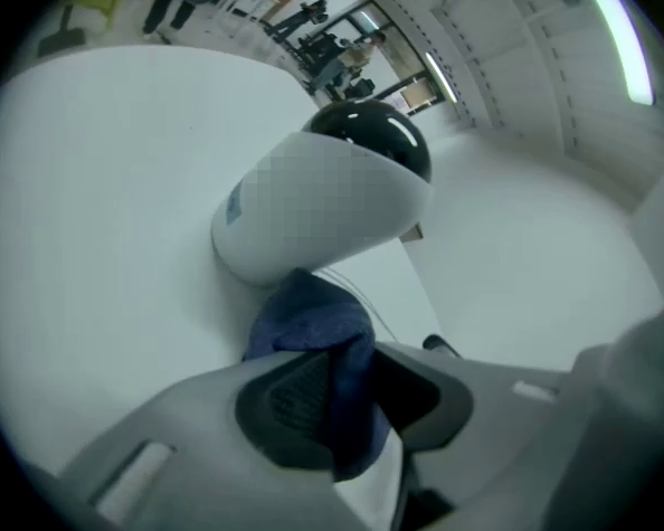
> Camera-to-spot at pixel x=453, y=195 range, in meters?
1.50
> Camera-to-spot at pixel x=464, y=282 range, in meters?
0.89
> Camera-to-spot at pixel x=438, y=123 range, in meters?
3.02
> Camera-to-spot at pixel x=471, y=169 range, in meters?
1.58
